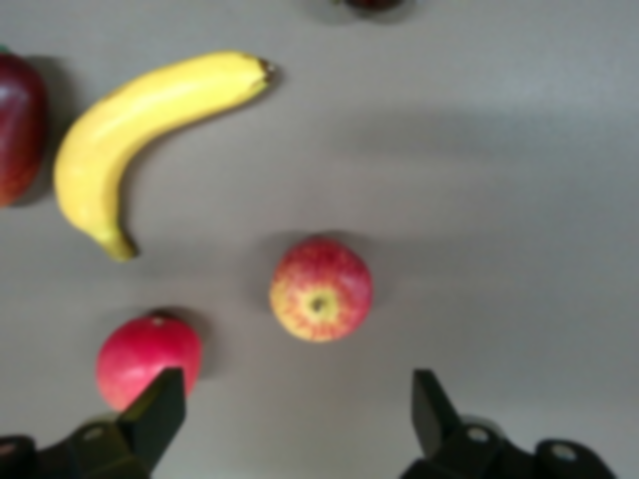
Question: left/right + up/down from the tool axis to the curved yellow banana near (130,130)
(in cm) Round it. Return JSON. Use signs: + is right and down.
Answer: {"right_cm": -12, "down_cm": -13}

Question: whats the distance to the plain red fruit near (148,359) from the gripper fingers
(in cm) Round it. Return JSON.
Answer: {"answer_cm": 17}

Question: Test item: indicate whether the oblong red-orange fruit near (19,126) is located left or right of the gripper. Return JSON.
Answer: {"answer": "left"}

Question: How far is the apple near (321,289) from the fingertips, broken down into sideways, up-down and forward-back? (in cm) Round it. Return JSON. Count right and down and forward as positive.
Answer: {"right_cm": 1, "down_cm": -2, "forward_cm": 10}

